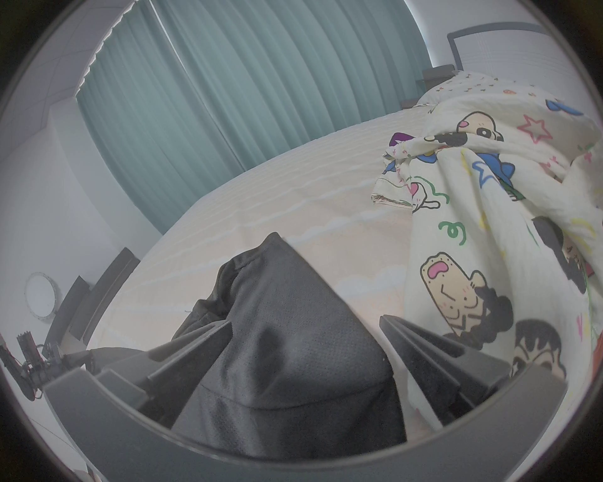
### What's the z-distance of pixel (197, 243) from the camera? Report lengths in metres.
Its depth is about 0.341 metres.

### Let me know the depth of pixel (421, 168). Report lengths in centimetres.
Estimated at 11.6 centimetres.

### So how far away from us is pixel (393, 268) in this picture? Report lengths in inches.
It's about 4.1 inches away.

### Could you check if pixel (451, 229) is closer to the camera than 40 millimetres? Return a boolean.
False

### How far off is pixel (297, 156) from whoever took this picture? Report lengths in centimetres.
Depth: 59.6 centimetres.

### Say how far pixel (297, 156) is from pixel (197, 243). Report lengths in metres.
About 0.480 metres apart.

